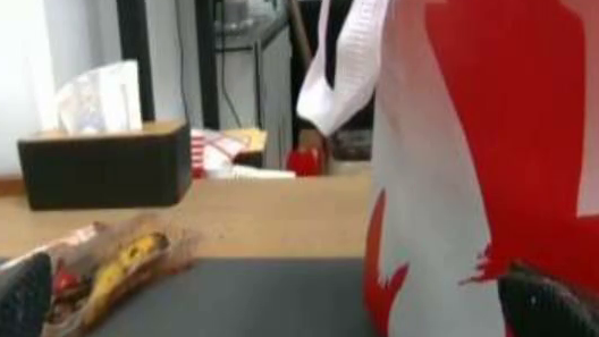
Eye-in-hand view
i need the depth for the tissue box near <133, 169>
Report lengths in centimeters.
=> About 74.8 centimeters.
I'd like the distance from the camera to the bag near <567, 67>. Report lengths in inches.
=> About 7.0 inches.
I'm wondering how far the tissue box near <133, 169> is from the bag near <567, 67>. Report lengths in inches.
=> About 24.4 inches.
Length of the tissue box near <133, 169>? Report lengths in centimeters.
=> About 23.7 centimeters.
